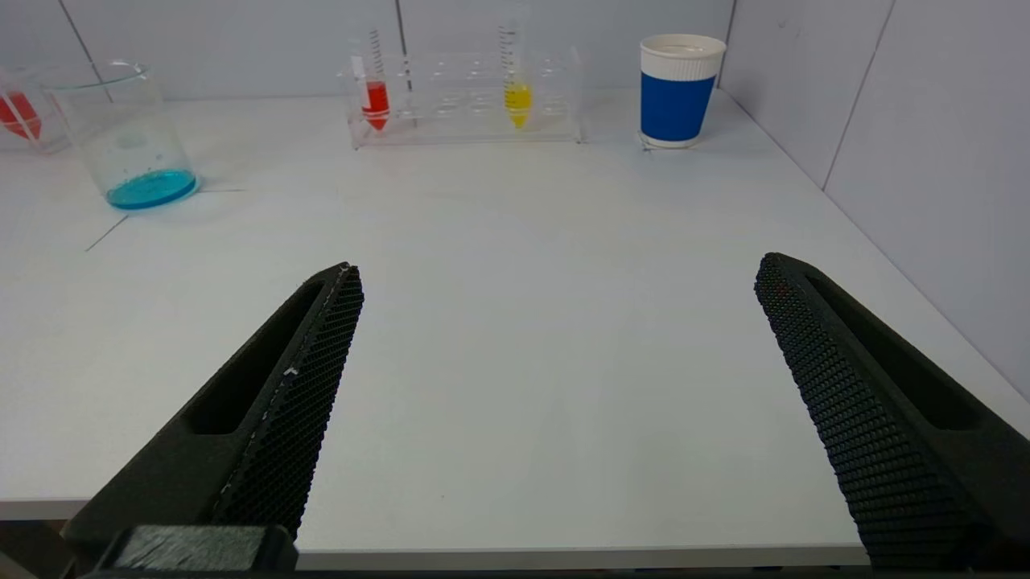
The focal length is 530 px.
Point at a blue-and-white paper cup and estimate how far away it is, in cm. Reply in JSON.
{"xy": [681, 57], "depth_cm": 44.8}
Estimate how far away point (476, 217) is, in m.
0.418
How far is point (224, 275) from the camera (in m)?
0.364
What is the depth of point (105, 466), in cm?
24.4
